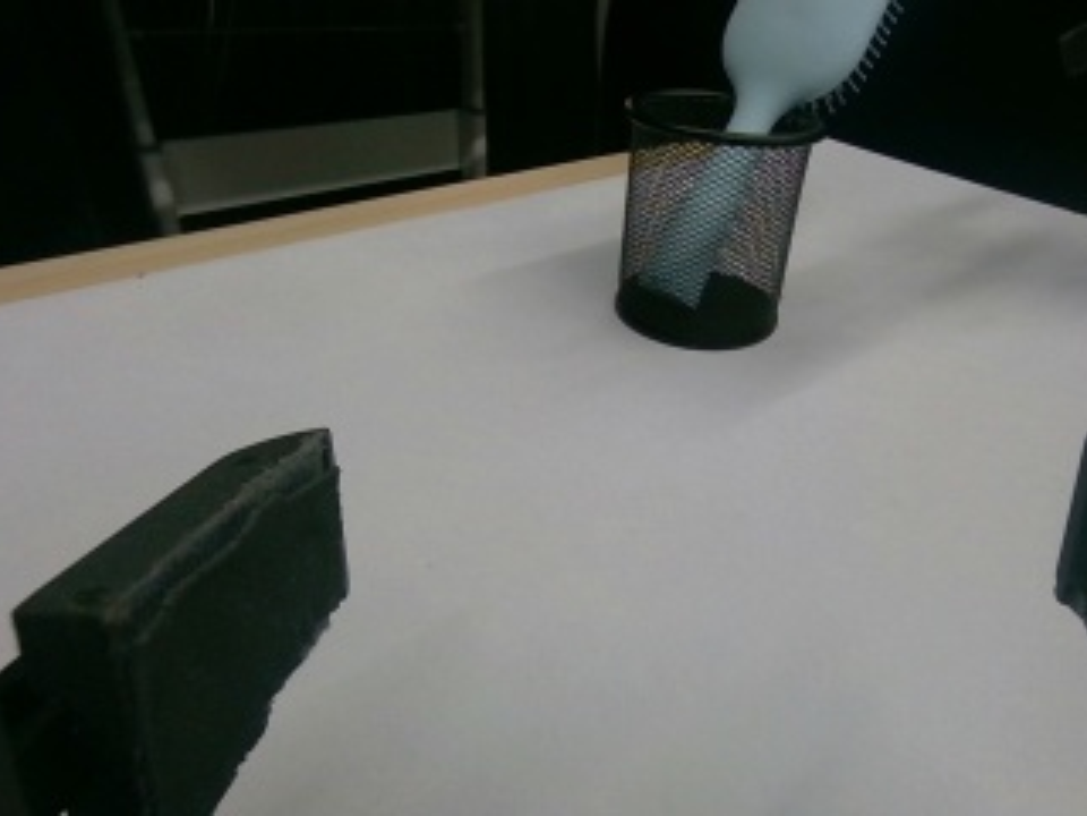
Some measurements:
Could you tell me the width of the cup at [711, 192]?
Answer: 75 mm
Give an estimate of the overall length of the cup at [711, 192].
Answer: 128 mm
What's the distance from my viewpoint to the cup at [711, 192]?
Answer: 308 mm
